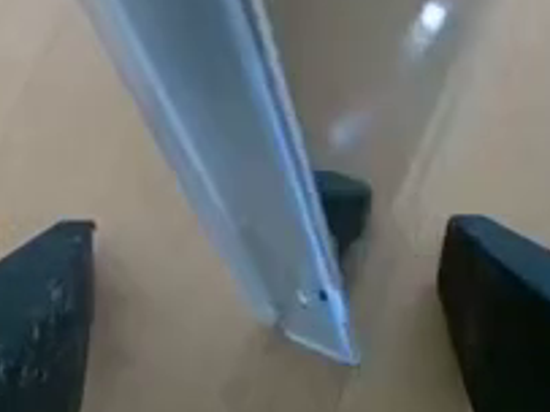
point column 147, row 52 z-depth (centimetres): 11.8
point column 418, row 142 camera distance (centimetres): 11.7
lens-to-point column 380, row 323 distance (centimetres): 11.0
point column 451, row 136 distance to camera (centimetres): 11.7
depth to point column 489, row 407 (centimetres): 9.7
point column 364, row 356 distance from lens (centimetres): 10.9
